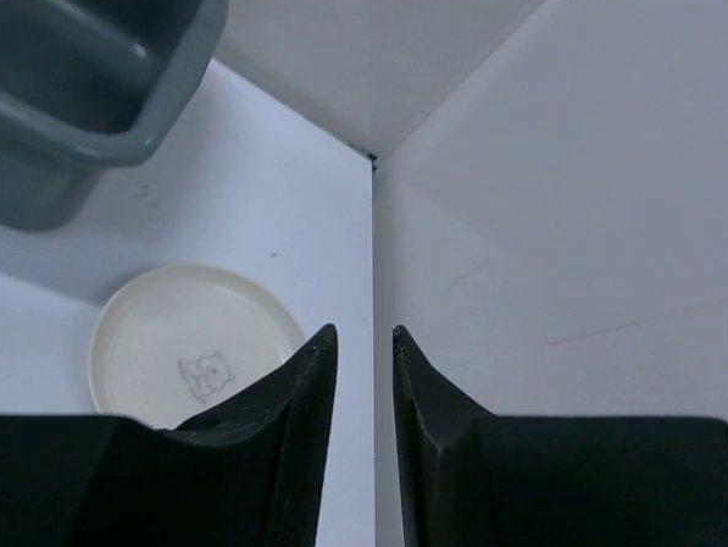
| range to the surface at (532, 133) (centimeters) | 52.5 |
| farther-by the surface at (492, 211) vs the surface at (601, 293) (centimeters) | 15.3 |
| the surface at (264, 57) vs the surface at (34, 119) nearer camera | surface at (34, 119) |
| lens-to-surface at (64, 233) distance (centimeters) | 40.6 |
